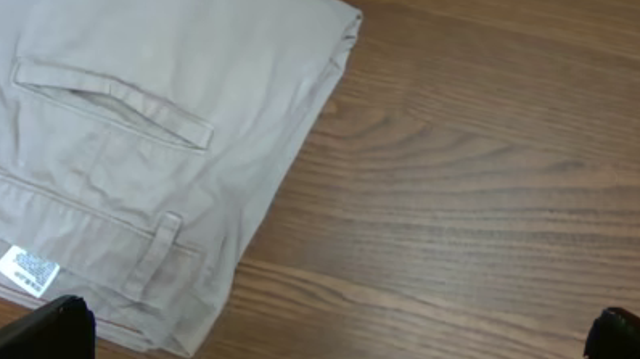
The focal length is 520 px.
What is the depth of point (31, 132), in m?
0.333
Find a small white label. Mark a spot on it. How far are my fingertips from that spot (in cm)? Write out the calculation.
Where the fingertips would meet: pixel (338, 326), depth ≈ 9.5 cm
Small white label: pixel (32, 271), depth ≈ 32.3 cm
Ahead = object depth - fingertip depth = 32.3 - 9.5 = 22.8 cm
Right of the fingertips ≈ -19.3 cm
Down from the fingertips ≈ 4.7 cm
Distance = sqrt(ahead^2 + right^2 + down^2) = sqrt(22.8^2 + (-19.3)^2 + 4.7^2) = 30.2 cm
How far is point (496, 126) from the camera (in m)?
0.387
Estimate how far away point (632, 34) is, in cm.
40.9
